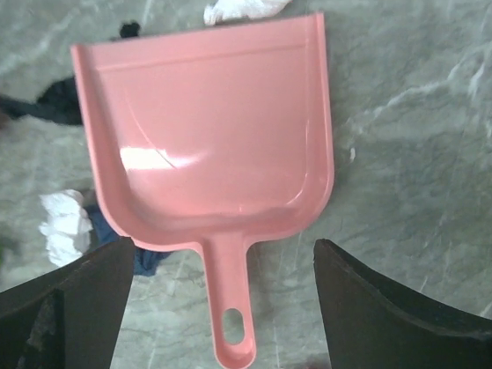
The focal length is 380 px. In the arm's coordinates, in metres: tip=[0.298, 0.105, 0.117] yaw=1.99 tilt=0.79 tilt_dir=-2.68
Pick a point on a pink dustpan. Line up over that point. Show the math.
Pink dustpan: pixel (203, 138)
Going straight down, the gripper lands at: (234, 214)
Gap right in the image ≈ -0.020 m
Gap up in the image ≈ 0.048 m
Image right, in the arm's axes = (cos(yaw), sin(yaw)) = (cos(1.99), sin(1.99)) = (-0.407, 0.913)
Image up, in the arm's axes = (-sin(yaw), cos(yaw)) = (-0.913, -0.407)
Move = gap right · image right + gap up · image up = -0.020 · (-0.407, 0.913) + 0.048 · (-0.913, -0.407) = (-0.036, -0.038) m
Goal = tip + move = (0.298, 0.105) + (-0.036, -0.038) = (0.262, 0.067) m
Distance to move = √((-0.036)² + (-0.038)²) = 0.052 m
Lined up to begin with (within 0.02 m)? 0.052 ≥ 0.02, so no
